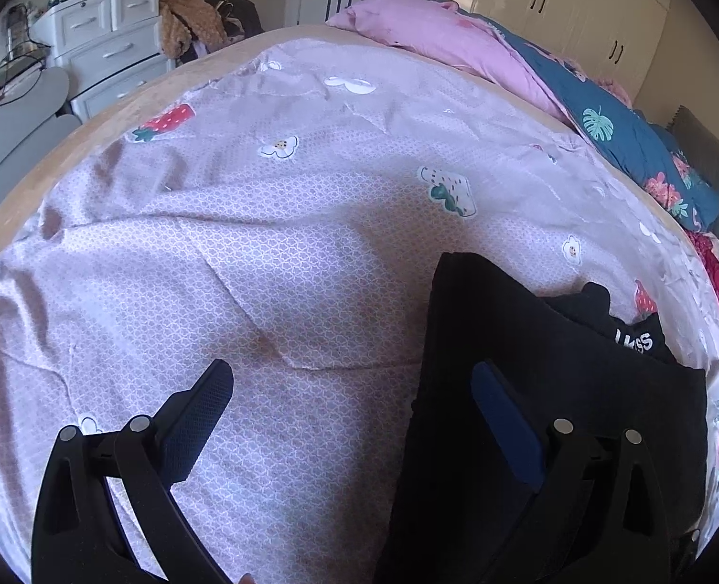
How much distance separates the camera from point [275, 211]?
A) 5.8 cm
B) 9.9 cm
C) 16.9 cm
C
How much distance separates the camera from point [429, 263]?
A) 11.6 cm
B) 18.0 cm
B
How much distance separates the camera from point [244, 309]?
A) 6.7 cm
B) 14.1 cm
B
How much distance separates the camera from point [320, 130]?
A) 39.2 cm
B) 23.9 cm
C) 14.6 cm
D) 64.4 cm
B
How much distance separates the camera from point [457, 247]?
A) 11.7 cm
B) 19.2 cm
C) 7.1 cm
B
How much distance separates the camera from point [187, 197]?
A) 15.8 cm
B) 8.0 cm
A
